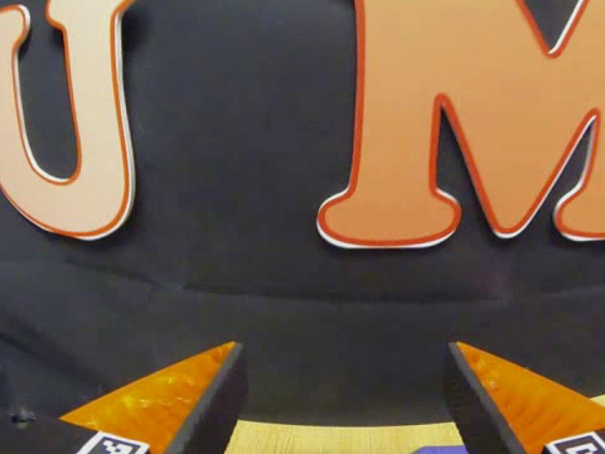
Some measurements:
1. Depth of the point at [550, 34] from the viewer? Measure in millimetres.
About 253 mm from the camera.
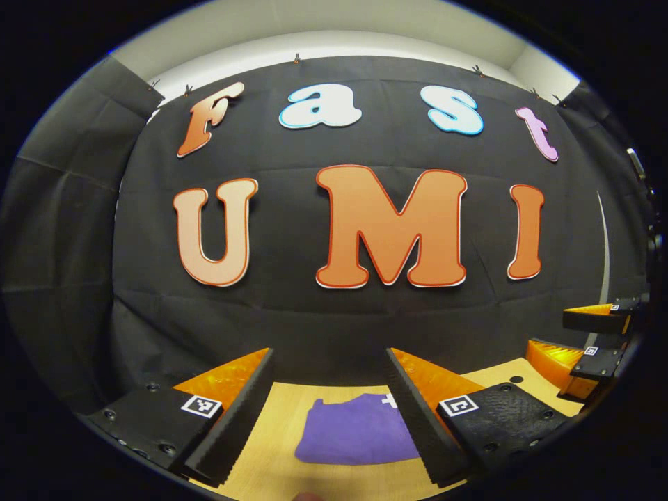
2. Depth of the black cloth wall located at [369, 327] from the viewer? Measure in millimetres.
About 538 mm from the camera.
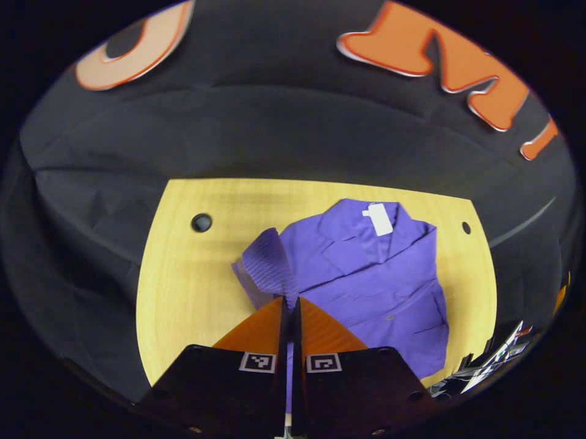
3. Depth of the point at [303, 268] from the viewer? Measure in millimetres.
About 408 mm from the camera.
